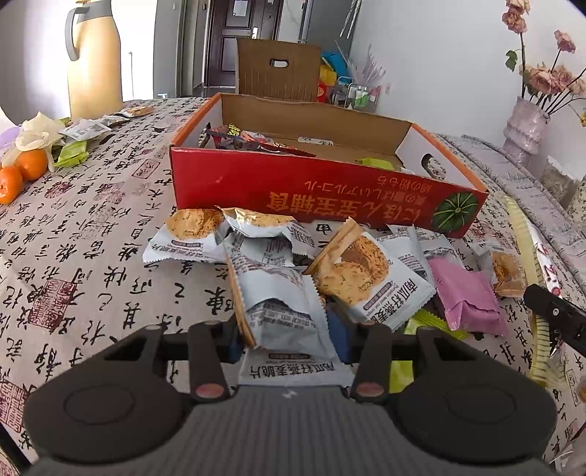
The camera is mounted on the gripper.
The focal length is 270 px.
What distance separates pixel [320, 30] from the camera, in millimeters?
Approx. 2234 mm.
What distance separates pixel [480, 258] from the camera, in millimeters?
Approx. 242 mm.
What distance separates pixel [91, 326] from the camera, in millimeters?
Approx. 144 mm.
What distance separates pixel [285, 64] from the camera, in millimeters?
Approx. 1008 mm.
